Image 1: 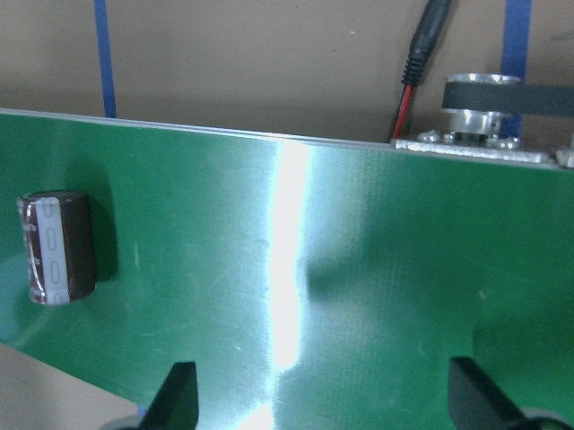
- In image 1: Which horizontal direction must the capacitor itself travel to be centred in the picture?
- right
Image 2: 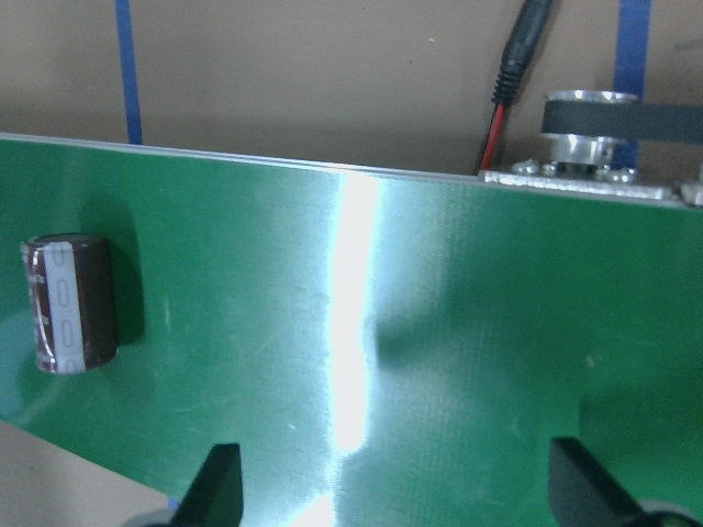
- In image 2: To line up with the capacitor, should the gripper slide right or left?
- left
